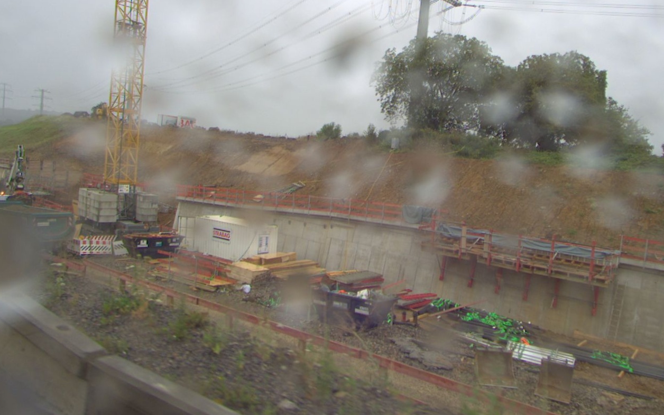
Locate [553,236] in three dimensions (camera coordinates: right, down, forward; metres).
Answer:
(11.84, 1.48, 27.14)

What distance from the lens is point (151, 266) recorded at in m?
32.6

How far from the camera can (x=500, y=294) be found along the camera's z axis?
103ft

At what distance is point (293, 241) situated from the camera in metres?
42.6

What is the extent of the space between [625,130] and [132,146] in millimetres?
43894

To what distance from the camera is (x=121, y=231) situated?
120 ft

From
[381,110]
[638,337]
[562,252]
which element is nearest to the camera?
[638,337]

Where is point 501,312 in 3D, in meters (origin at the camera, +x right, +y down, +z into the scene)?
(10.27, 6.10, 31.11)

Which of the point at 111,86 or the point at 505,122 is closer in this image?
the point at 111,86

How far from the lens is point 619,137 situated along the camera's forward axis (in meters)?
48.3

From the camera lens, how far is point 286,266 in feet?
104

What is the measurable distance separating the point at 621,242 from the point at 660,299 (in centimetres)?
328

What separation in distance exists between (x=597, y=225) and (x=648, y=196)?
5.04 meters

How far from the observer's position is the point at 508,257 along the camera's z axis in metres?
29.2

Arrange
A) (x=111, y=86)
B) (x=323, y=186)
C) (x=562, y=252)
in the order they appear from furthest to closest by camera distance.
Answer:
(x=323, y=186), (x=111, y=86), (x=562, y=252)

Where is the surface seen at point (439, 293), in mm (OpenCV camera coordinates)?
(7032, 5352, 33724)

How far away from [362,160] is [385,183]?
6.23 m

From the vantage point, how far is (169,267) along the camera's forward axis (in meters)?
32.9

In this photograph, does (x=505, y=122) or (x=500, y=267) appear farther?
(x=505, y=122)

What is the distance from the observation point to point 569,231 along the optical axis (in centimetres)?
3217

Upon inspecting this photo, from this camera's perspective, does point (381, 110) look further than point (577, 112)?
Yes

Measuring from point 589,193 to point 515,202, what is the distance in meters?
5.11

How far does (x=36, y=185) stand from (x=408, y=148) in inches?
2364
